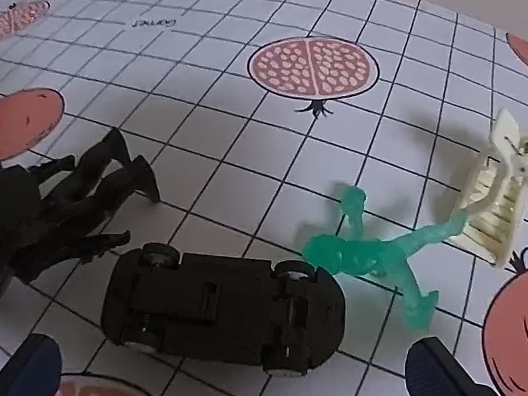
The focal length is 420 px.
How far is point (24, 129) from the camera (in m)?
0.21
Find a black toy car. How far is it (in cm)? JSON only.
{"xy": [242, 311], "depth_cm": 11.9}
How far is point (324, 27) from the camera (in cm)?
23.5
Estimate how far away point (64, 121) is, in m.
0.21
